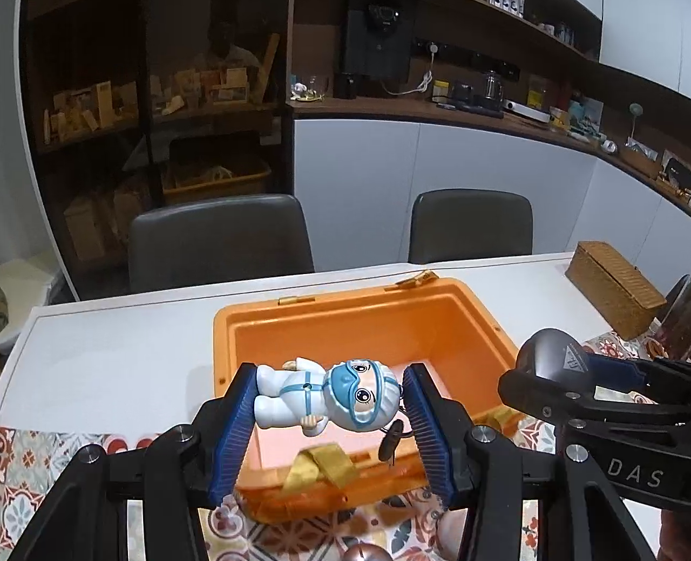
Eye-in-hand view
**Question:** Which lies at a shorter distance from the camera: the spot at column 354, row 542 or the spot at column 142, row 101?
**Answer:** The spot at column 354, row 542

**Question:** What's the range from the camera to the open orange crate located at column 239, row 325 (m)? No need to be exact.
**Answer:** ~0.33 m

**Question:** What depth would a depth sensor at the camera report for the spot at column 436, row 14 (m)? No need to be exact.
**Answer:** ~1.06 m

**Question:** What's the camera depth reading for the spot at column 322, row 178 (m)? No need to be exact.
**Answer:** ~0.94 m

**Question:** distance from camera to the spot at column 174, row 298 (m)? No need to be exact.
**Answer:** ~0.54 m

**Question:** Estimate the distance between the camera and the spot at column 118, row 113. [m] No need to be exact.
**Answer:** ~0.75 m

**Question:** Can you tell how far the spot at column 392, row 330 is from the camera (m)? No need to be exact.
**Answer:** ~0.40 m

